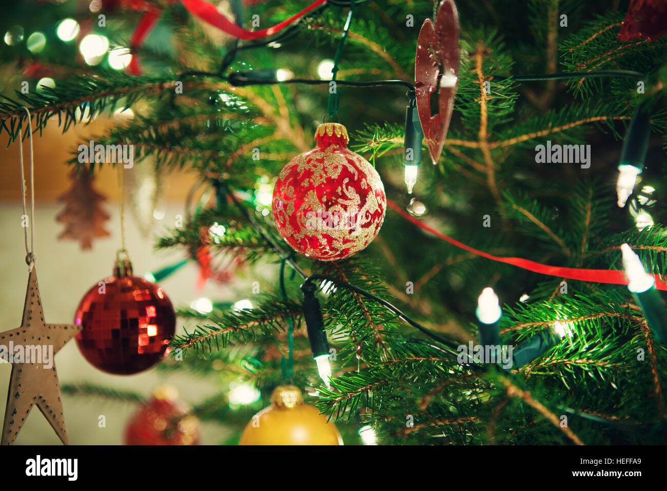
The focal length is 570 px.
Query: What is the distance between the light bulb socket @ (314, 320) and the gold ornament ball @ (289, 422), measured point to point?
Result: around 6.1 cm
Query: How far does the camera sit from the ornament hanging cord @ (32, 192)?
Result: around 31.1 cm
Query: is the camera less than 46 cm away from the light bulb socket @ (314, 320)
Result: yes
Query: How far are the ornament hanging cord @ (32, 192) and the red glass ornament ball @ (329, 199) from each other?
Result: around 16.6 cm
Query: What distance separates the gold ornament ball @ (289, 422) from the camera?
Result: around 32.0 cm
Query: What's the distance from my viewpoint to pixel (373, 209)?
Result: around 29.1 cm
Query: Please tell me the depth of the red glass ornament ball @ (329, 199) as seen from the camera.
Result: around 28.2 cm
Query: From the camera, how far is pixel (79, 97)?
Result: around 31.8 cm
